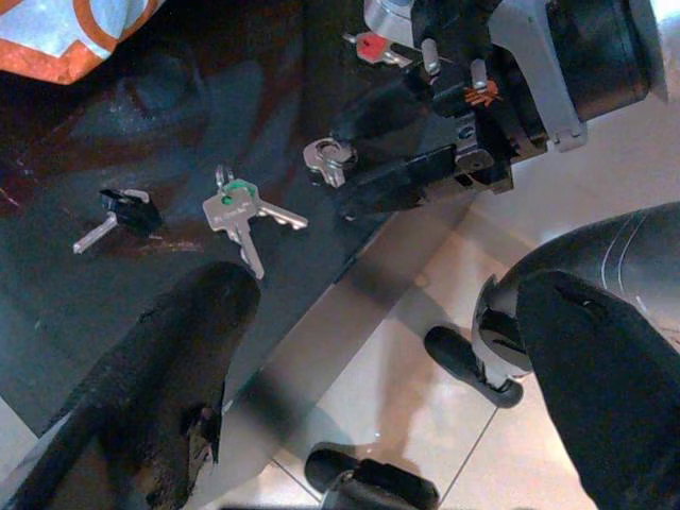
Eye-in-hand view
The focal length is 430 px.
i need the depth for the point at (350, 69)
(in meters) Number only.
0.277
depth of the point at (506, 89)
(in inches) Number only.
5.8
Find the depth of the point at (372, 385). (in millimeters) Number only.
716
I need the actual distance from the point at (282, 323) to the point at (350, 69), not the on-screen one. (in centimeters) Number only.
16.8
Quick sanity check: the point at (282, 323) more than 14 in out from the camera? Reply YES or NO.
NO
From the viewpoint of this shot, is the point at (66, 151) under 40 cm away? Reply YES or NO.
YES
